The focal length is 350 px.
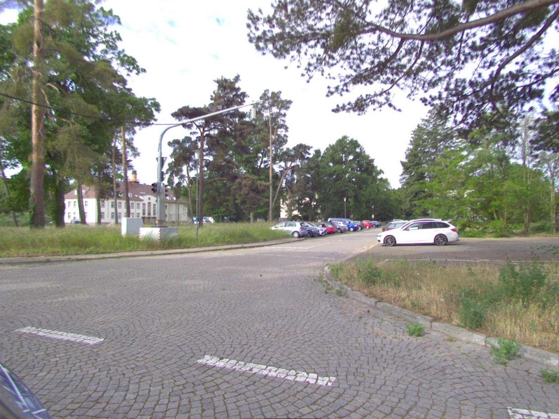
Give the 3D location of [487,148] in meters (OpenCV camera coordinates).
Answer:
(14.91, -4.27, 24.68)

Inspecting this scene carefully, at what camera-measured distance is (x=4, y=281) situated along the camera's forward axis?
9267 mm

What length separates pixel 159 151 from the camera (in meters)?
19.3

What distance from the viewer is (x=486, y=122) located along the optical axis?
13.1 meters

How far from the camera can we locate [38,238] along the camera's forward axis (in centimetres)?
1581

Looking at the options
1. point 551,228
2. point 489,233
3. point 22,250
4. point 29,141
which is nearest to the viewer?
point 22,250

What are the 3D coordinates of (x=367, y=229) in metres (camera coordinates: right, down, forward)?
(17.82, 3.89, 70.17)

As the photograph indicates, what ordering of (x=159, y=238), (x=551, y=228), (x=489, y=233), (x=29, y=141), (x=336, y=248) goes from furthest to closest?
(x=489, y=233) > (x=551, y=228) > (x=29, y=141) > (x=336, y=248) > (x=159, y=238)

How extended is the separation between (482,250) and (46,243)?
65.5ft

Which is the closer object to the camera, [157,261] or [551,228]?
[157,261]

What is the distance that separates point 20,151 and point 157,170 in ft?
31.9

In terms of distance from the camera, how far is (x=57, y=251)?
15.6 meters

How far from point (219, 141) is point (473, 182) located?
2395 cm

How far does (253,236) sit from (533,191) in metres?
20.2

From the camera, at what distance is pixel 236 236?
22821 millimetres

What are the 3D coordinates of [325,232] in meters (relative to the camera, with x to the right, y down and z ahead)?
(4.71, 2.32, 35.44)

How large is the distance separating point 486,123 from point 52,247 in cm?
1879

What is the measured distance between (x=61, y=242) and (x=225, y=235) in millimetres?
9165

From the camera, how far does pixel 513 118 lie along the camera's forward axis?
12.9m

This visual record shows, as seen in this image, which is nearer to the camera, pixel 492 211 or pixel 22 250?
pixel 22 250

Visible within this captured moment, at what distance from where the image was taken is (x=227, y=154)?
34.3 meters

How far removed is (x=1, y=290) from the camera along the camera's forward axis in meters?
7.93
